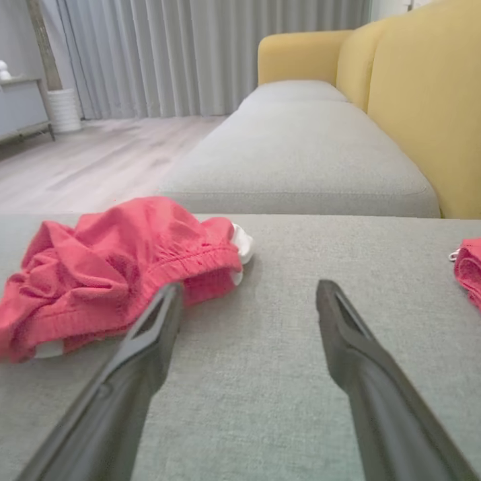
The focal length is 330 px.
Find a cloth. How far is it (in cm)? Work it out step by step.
Pixel: (97, 266)
Endpoints: (0, 300), (232, 243)
Size in the image = sqrt((232 - 0)**2 + (300 - 243)**2) = 239 px
Actual size ~ 15.8 cm
Distance = focal length * actual size / size in the image = 330 * 15.8 / 239 = 21.8 cm
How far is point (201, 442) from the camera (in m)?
0.172
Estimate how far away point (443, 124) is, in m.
0.649
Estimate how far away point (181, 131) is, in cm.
290.3
